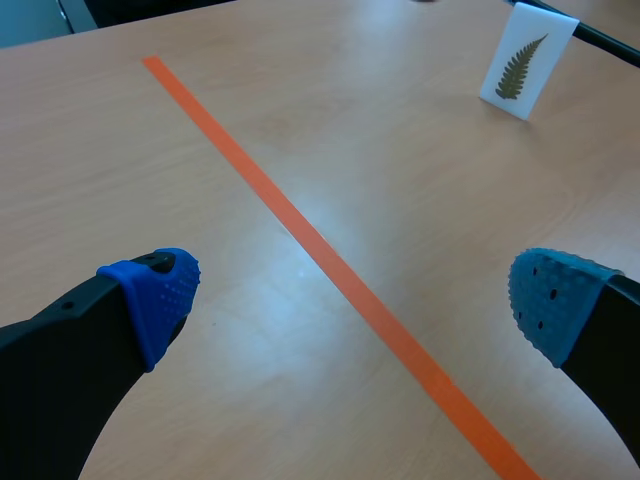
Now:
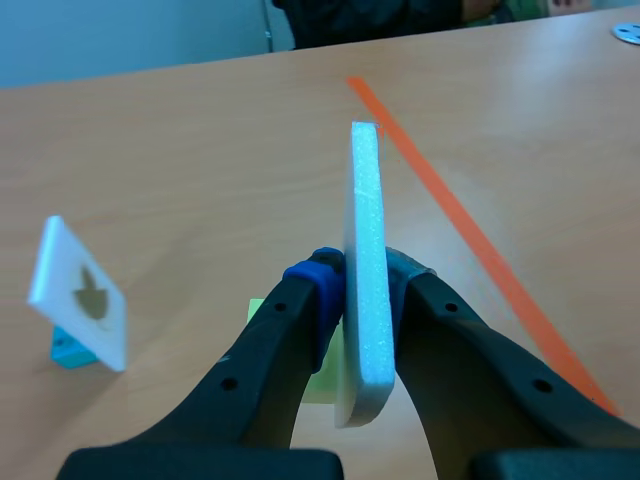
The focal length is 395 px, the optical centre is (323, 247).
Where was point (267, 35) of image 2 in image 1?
[63, 16]
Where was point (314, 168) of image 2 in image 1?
[111, 165]
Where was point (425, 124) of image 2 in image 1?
[228, 99]
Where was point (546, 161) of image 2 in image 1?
[345, 120]
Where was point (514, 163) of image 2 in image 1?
[316, 126]
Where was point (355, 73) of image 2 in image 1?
[150, 54]
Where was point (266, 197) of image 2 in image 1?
[57, 206]
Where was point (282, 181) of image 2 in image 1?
[75, 185]
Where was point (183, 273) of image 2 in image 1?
out of view
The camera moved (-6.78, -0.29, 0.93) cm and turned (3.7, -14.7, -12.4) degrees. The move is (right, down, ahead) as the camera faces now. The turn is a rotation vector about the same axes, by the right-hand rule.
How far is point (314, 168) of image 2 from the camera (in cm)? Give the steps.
In image 1: (111, 165)
Lens distortion: small
Without the rotation = (111, 165) rotated by (-3.7, 14.7, 12.4) degrees = (246, 168)
Shift in x = 246 - 314 = -68 px
Pixels from centre = 246 - 323 = -77 px
Depth = (focal length * move right - pixels from centre * move ahead) / shift = (395 * (-6.78) - (-77) * 0.93) / (-68) = (-2678.1 - (-71.61)) / (-68) = -2606.49 / (-68) = 38.3 cm
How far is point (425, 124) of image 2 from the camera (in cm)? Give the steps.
In image 1: (228, 99)
Lens distortion: small
Without the rotation = (228, 99) rotated by (-3.7, 14.7, 12.4) degrees = (361, 124)
Shift in x = 361 - 425 = -64 px
Pixels from centre = 361 - 323 = 38 px
Depth = (focal length * move right - pixels from centre * move ahead) / shift = (395 * (-6.78) - 38 * 0.93) / (-64) = (-2678.1 - 35.34) / (-64) = -2713.44 / (-64) = 42.4 cm
